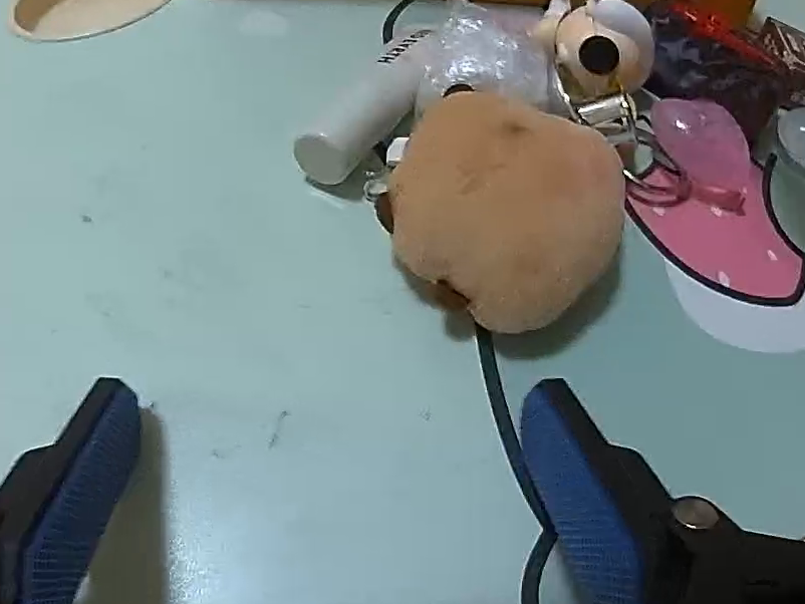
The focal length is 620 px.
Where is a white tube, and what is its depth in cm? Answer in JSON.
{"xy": [377, 100], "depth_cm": 15.9}
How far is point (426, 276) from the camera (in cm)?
12.9
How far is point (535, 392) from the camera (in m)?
0.11
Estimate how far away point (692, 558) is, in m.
0.06
